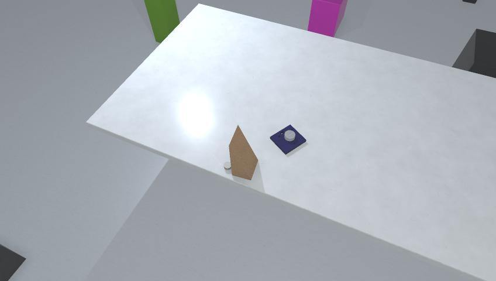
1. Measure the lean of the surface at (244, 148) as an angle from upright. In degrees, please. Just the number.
21
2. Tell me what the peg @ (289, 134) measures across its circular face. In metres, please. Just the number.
0.037
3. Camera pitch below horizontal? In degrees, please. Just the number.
54
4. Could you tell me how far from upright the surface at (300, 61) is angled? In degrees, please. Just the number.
90
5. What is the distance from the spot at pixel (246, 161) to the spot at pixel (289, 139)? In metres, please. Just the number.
0.188
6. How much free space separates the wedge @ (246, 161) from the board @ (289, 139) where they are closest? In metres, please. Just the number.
0.087
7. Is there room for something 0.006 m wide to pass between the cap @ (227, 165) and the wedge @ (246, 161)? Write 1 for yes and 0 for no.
1
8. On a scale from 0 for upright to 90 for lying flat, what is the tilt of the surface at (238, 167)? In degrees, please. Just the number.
0
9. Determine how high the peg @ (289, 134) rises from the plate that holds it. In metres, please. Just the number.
0.015
